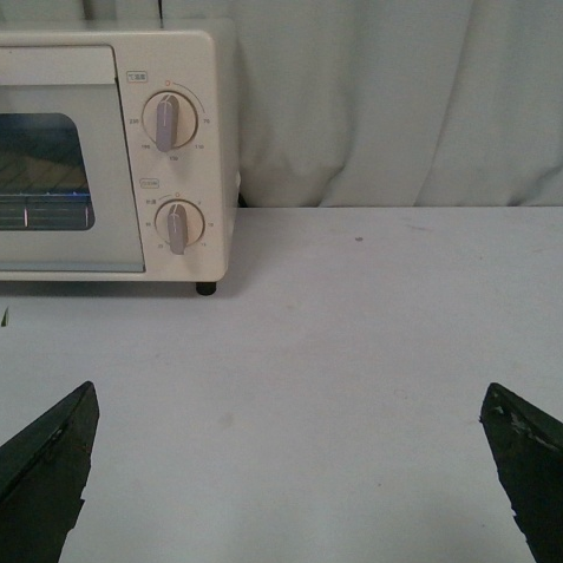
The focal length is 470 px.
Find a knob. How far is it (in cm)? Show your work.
Position in the image: (169, 123)
Edges: (157, 93), (182, 144)
Size in pixels = sqrt((182 - 157)**2 + (144 - 93)**2) = 57 px
Physical size ~ 3.5 cm
Distance = focal length * physical size / size in pixels = 470 * 3.5 / 57 = 28.9 cm
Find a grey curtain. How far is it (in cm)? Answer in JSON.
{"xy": [431, 96], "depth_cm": 49.6}
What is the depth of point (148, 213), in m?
0.350
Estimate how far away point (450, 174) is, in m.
0.553
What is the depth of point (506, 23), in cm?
45.7
